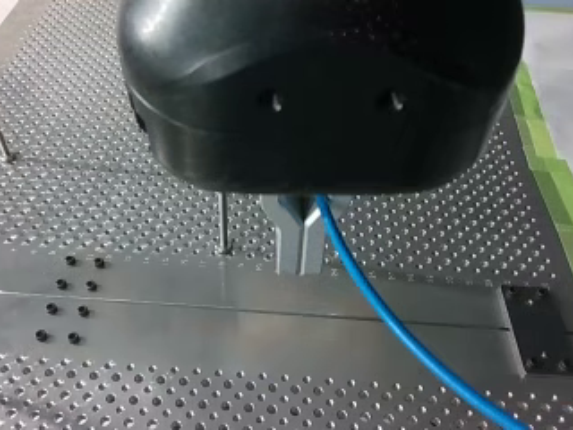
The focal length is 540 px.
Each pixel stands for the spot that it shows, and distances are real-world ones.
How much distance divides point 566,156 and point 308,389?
1.620ft

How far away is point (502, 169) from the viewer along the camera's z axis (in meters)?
0.710

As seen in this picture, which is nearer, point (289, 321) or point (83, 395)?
point (83, 395)

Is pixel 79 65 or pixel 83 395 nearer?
pixel 83 395

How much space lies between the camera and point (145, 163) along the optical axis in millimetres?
671

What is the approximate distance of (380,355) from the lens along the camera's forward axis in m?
0.514

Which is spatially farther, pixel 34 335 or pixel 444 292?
pixel 444 292

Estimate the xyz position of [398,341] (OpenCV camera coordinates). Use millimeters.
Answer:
(107, 121, 527)

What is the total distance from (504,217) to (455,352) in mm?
202

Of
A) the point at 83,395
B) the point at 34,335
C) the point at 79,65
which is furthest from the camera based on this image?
the point at 79,65

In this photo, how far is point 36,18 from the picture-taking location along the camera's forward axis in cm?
89.3

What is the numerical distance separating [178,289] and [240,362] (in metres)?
0.104

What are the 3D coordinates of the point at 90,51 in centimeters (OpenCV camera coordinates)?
(-30.4, -25.4, 83.7)

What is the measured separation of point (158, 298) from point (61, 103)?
36.3cm

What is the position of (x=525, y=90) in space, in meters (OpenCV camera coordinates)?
(0.356, -0.186, 0.841)

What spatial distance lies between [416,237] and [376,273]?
73 millimetres

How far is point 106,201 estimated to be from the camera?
2.040 feet

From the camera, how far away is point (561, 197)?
0.687 m

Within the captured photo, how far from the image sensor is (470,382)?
0.505 meters

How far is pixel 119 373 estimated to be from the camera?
481 millimetres

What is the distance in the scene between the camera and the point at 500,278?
0.590 meters

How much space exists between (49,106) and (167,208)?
0.854 feet

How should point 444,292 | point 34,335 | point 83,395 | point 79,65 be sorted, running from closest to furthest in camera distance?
point 83,395 < point 34,335 < point 444,292 < point 79,65
